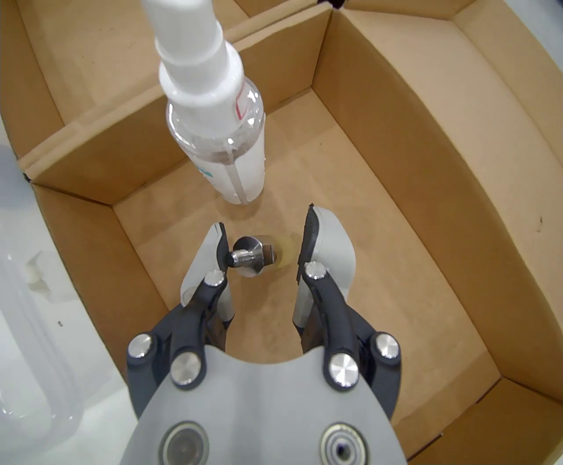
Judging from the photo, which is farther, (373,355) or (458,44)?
(458,44)

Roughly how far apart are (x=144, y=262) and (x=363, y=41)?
216mm

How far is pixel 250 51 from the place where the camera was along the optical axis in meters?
0.121

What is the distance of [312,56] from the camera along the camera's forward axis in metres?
0.150

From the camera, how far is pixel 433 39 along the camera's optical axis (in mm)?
155

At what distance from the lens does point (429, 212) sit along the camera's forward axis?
14.8 centimetres

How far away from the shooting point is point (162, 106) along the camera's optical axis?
12.1 cm

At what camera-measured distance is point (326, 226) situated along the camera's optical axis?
0.106 metres

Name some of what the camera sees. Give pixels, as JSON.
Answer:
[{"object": "small metal fitting", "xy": [250, 259]}, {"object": "clear bottle", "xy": [219, 131]}]

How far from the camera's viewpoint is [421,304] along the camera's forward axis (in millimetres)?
164

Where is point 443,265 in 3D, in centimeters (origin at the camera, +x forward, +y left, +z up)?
(16.3, -13.6, -3.4)

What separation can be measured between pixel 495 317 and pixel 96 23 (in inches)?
17.43

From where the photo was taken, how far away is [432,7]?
0.167 meters

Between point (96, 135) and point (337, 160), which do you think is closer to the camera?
point (96, 135)

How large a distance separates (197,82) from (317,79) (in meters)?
0.148

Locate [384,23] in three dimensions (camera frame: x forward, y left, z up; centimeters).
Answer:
(13.1, -7.4, 13.6)

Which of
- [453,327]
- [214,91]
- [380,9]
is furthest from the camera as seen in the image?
[453,327]

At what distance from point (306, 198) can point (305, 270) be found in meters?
0.092
